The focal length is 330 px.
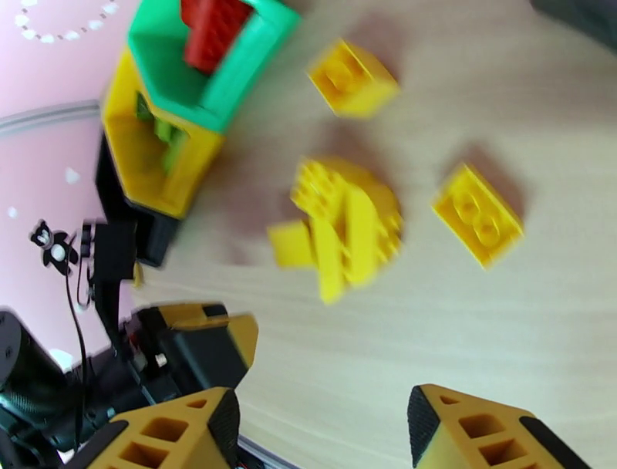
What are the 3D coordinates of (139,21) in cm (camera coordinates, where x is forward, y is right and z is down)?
(23.4, -19.0, -23.3)

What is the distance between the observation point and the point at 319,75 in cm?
17.0

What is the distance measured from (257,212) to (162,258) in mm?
184

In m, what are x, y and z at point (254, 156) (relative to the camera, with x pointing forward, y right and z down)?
(0.277, -0.057, -0.077)

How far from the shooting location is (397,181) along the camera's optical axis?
0.668ft

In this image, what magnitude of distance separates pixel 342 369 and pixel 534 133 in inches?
9.60

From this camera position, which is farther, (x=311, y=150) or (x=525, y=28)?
(x=311, y=150)

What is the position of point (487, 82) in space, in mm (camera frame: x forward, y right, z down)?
(149, 97, -93)

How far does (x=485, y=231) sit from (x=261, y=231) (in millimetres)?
199

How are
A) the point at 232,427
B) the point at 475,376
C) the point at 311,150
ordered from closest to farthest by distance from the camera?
the point at 232,427
the point at 475,376
the point at 311,150

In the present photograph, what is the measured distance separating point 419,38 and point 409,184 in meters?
0.098

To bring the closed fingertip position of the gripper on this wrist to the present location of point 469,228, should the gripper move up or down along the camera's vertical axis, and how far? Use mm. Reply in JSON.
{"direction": "up", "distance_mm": 57}

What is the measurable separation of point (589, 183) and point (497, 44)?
9.5cm

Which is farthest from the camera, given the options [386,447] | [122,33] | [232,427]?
[122,33]

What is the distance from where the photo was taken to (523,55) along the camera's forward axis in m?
0.130

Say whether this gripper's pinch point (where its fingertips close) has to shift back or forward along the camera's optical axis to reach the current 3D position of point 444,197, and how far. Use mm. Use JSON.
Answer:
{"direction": "forward", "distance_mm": 76}

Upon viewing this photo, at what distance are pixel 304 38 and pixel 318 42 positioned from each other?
0.015 meters

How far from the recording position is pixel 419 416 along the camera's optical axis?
80mm

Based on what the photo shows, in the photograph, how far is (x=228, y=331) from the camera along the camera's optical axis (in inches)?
7.75

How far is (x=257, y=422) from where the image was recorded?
41.9 centimetres

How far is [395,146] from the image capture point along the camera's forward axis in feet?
0.650

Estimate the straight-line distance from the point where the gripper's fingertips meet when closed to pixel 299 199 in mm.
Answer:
141

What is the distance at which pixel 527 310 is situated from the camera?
0.551 ft

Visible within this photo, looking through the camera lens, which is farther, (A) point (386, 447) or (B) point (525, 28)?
(A) point (386, 447)

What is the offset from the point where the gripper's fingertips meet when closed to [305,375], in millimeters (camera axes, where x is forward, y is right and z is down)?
(224, -16, 86)

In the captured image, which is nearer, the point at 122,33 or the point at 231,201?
the point at 231,201

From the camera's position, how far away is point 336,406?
298mm
